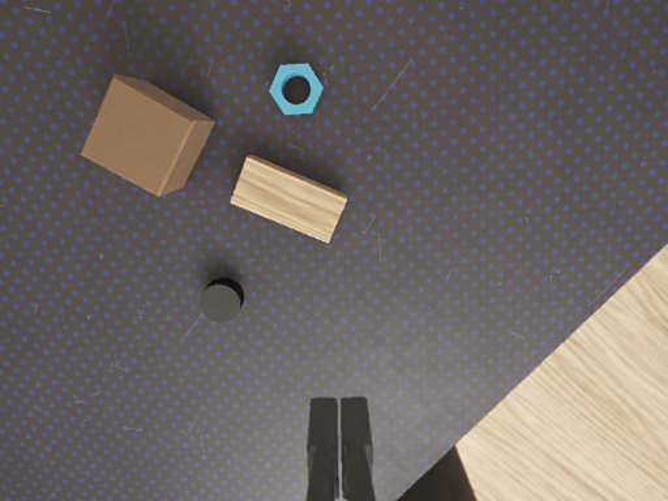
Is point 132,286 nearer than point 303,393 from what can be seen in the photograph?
Yes

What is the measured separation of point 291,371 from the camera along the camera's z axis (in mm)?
318

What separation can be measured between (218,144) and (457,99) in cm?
14.3

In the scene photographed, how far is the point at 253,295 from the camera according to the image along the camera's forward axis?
0.303 meters

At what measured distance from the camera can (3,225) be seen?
0.290m

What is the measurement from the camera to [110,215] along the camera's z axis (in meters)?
0.289

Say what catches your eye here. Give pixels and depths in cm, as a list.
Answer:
- cap [222, 300]: 28.9 cm
- block [288, 198]: 26.8 cm
- nut [281, 82]: 25.7 cm

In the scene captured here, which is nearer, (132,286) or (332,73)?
(332,73)

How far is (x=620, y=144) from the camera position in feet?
0.919

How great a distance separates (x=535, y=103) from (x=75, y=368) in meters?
0.339

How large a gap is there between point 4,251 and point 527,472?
144.2 cm

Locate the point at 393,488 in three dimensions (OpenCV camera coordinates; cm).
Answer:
(4.4, 17.5, 34.4)

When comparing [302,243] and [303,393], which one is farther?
[303,393]

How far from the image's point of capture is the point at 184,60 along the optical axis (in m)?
0.266

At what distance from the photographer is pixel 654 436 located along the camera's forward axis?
51.59 inches

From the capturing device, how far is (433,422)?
0.329 meters

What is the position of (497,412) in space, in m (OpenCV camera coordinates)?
(0.451, 0.447, 1.287)

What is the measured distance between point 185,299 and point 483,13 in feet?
0.810
